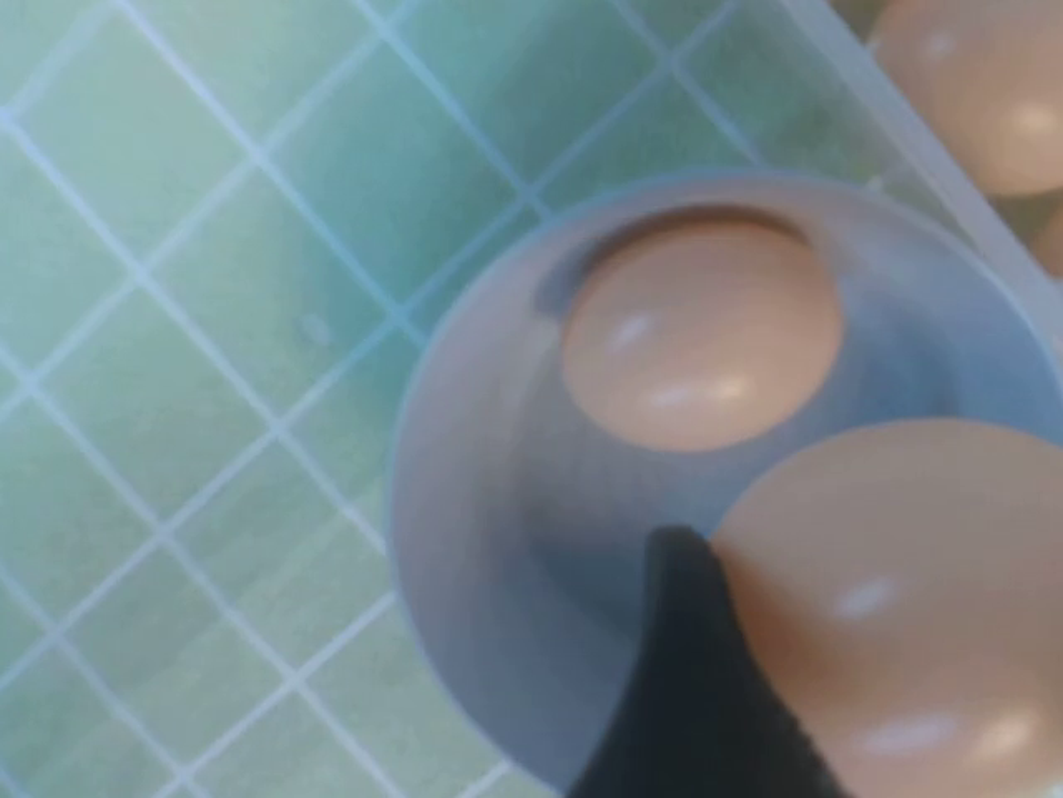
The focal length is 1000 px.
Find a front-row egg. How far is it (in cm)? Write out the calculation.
Location: (703, 333)
Edges: (565, 334), (842, 334)
Apparent span = 842 - 565 = 277 px
Real span ≈ 4.9 cm
Distance from the camera = focal length * real span / apparent span = 1000 * 4.9 / 277 = 17.7 cm
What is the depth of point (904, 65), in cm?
16.8
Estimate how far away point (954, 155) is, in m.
0.17
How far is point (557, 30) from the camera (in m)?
0.21
